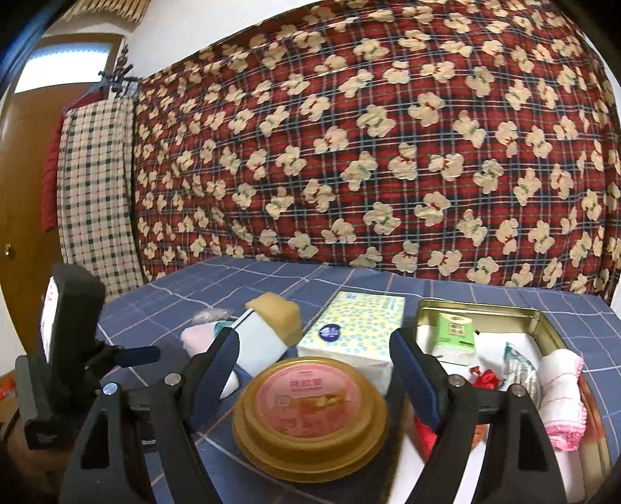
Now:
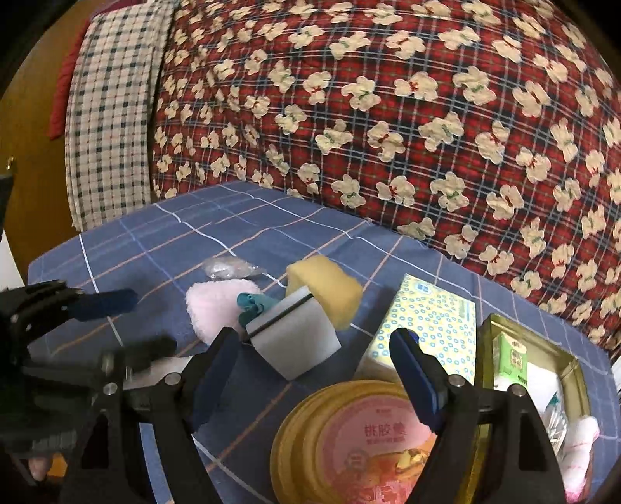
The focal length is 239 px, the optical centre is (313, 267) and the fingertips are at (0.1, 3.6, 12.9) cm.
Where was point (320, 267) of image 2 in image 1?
[267, 299]
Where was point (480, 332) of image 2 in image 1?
[416, 319]
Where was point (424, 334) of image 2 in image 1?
[345, 324]
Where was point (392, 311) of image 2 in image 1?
[322, 315]
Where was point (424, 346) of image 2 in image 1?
[344, 331]
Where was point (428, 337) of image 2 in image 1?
[348, 326]
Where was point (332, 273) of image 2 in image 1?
[276, 301]
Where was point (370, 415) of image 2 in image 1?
[294, 375]
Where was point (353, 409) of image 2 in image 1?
[282, 372]
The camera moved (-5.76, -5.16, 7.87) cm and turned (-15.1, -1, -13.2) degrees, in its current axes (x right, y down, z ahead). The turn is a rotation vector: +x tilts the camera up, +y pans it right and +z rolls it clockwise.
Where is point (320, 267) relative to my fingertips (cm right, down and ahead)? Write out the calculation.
Same point in image 1: (267, 299)
Lens distortion: small
With the camera's turn undone = (267, 299) rotated by (15.1, 1, 13.2) degrees = (272, 225)
Parallax in x = 272 − 320 = -48 px
Pixels from centre = 272 − 313 = -41 px
Depth = (focal length × move right − pixels from centre × move ahead) ÷ parallax = (239 × (-5.76) − (-41) × 7.87) ÷ (-48) = (-1376.64 − (-322.67)) ÷ (-48) = -1053.97 ÷ (-48) = 22.0 cm
Right of the camera = (x − centre x) × depth ÷ focal length = (320 − 313) × 22.0 ÷ 239 = 0.6 cm
Down from the camera = (y − centre y) × depth ÷ focal length = (267 − 267) × 22.0 ÷ 239 = 0.0 cm
From the fingertips = (right, down, depth) − fingertips = (0.6, 0.0, 22.0) − (0.1, 3.6, 12.9) = (0.5, -3.6, 9.1) cm
Is that point where the fingertips would close? no
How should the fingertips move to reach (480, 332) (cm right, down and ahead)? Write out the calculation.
Same point in image 1: (416, 319)
Lens distortion: too large to triangulate
Estimated depth ≈ 20.5 cm
Right of the camera ≈ 18.0 cm
Down from the camera ≈ 7.0 cm
From the fingertips = (right, down, depth) − fingertips = (18.0, 7.0, 20.5) − (0.1, 3.6, 12.9) = (17.9, 3.4, 7.6) cm
Is that point where the fingertips would close? no
